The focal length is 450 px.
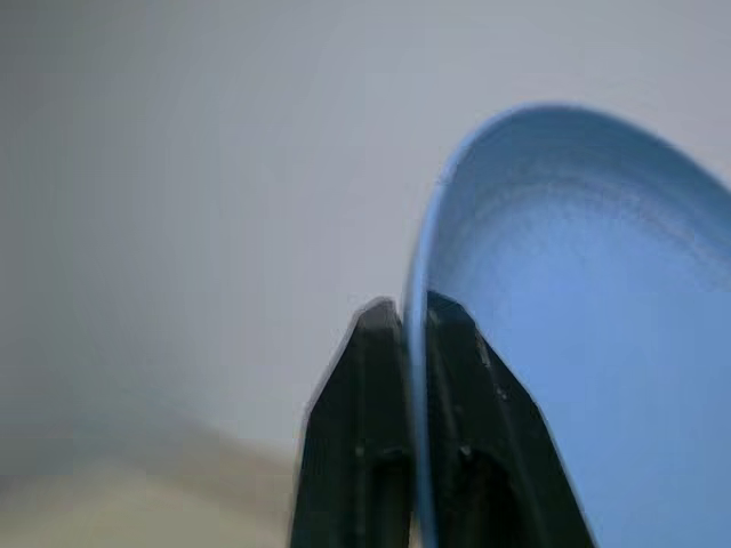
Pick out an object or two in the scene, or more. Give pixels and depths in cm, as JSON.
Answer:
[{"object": "blue plate", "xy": [572, 341], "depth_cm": 13.6}]

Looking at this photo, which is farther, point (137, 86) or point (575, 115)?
point (137, 86)

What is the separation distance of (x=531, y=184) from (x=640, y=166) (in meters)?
0.053

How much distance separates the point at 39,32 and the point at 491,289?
1099 millimetres

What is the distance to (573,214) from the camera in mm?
152

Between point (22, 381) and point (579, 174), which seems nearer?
point (579, 174)

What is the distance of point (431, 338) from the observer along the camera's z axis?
7.3cm

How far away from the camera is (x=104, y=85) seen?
33.16 inches

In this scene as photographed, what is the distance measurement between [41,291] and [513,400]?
40.81 inches

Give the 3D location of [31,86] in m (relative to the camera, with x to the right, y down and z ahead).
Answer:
(-0.646, -0.369, 0.873)

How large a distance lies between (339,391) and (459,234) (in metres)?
0.069

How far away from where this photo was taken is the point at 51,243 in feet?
2.849

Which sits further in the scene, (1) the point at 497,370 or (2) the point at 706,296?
(2) the point at 706,296

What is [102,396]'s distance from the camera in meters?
0.858

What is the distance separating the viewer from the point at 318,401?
0.066 metres

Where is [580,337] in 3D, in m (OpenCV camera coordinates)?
(0.068, 0.020, 0.139)

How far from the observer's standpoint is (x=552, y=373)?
0.412 feet

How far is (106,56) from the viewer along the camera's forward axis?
2.754 ft
